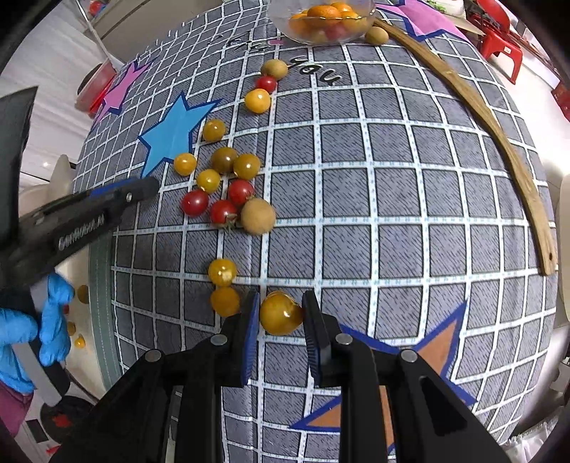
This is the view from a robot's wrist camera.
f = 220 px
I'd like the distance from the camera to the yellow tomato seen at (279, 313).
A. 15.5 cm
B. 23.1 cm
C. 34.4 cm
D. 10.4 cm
D
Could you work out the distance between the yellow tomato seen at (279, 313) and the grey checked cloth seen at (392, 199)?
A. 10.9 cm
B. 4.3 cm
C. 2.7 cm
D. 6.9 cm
A
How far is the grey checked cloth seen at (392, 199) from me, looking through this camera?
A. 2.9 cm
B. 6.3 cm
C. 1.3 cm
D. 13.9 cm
D
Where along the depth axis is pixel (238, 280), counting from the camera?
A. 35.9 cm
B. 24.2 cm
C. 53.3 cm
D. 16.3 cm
D
